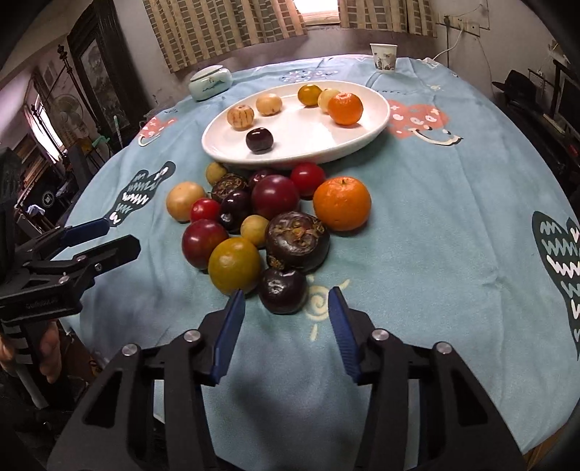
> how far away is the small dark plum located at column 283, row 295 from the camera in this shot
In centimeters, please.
The small dark plum located at column 283, row 295 sits about 13 centimeters away.
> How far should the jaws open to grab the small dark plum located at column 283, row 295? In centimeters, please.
About 3 centimeters, judging by the image.
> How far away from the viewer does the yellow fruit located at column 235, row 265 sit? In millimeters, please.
Depth: 140 millimeters.
